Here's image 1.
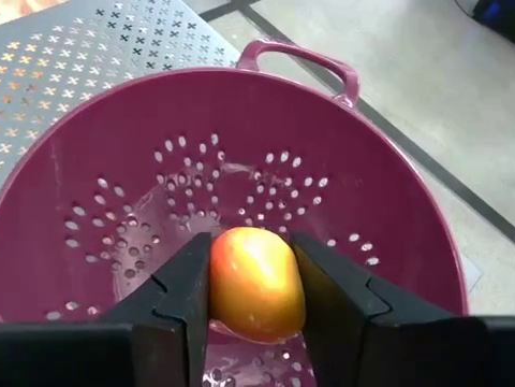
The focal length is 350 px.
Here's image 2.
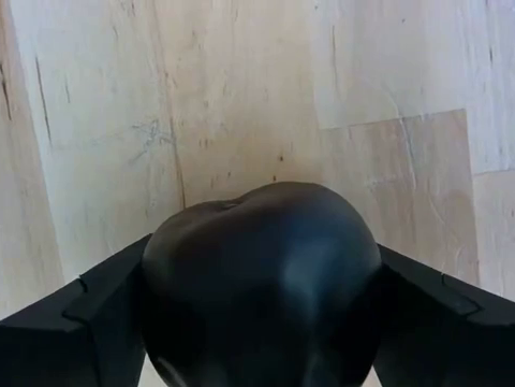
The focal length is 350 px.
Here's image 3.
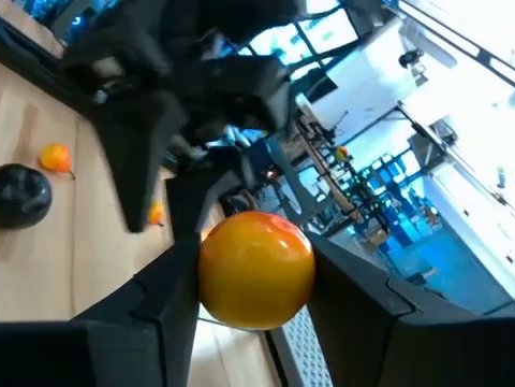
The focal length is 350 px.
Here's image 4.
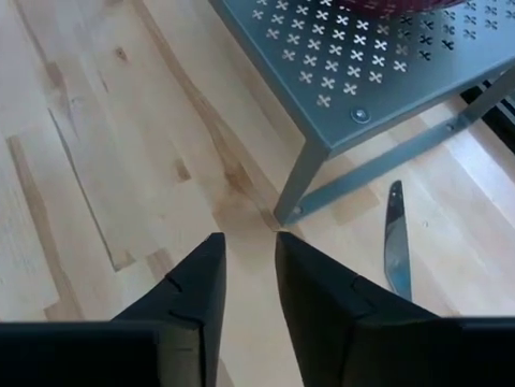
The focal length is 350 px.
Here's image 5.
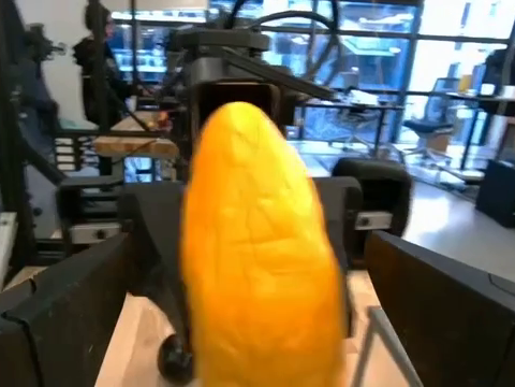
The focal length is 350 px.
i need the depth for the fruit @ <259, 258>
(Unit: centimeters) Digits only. 9.5
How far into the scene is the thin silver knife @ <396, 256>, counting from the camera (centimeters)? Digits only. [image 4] 29.0
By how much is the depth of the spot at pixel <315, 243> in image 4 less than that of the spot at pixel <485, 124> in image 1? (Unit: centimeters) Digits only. 147.8
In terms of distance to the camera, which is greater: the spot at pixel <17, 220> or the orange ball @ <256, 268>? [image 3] spot at pixel <17, 220>
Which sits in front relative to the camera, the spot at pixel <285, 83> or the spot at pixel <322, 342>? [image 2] spot at pixel <322, 342>
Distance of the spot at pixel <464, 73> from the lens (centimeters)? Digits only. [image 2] 10.4
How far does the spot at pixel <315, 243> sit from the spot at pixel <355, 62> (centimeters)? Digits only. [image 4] 14.9
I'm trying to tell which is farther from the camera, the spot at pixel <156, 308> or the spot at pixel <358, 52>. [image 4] spot at pixel <358, 52>
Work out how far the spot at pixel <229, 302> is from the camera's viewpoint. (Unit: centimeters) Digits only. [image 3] 8.8
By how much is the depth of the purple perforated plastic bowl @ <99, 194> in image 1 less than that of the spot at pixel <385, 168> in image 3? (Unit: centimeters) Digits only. 432.4
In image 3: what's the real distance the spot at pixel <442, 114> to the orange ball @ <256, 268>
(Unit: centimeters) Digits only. 484.9
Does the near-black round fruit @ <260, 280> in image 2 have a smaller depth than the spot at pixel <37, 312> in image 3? yes
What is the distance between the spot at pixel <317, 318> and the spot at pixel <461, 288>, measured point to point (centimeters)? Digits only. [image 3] 472.8
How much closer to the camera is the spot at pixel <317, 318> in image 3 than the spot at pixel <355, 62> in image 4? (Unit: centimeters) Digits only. 9.0
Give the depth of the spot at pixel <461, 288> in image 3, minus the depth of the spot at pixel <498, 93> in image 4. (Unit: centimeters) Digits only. 381.3
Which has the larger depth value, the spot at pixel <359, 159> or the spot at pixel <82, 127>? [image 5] spot at pixel <82, 127>
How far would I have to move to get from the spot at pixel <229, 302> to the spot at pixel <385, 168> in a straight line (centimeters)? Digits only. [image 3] 465.8
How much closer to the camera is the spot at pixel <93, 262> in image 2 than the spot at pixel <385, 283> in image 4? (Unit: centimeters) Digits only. 17.1
